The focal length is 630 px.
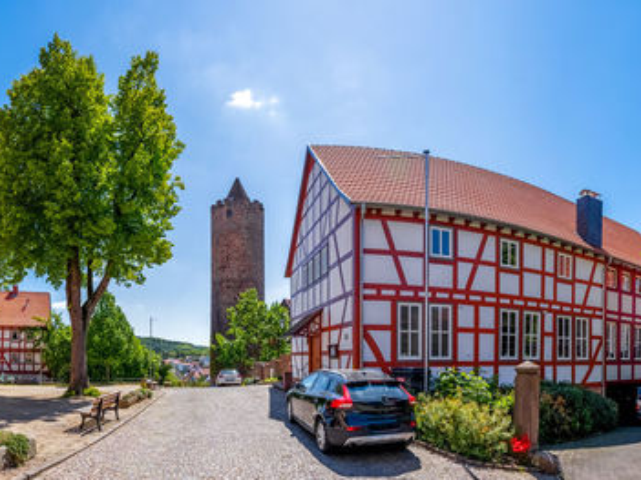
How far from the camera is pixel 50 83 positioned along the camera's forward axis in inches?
780

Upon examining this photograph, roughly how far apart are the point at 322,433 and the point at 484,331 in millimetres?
10862

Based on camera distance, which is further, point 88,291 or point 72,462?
point 88,291

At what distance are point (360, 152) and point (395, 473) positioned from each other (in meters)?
16.1

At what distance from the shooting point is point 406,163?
24433mm

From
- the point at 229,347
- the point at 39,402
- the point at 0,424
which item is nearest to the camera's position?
the point at 0,424

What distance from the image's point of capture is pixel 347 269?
66.6 feet

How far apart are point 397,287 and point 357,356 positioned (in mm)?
2562

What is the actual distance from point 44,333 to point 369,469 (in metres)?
47.9

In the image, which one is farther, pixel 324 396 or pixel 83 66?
pixel 83 66

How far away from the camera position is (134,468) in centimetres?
1085

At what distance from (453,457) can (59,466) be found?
7169 mm

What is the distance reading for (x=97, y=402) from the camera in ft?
47.7

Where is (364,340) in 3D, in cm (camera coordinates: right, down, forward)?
(135, 309, 1921)

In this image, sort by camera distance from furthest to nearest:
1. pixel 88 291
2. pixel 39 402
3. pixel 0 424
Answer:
1. pixel 88 291
2. pixel 39 402
3. pixel 0 424

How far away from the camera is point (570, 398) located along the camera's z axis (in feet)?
61.4

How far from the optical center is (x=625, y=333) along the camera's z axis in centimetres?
2975

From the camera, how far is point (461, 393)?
1499cm

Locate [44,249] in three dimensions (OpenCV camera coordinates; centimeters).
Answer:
(-893, 30, 2043)

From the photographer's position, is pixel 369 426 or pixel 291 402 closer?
pixel 369 426

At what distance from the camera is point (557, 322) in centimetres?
2460

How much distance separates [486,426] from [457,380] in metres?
3.71

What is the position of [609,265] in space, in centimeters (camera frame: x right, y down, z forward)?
(1317, 117, 2833)
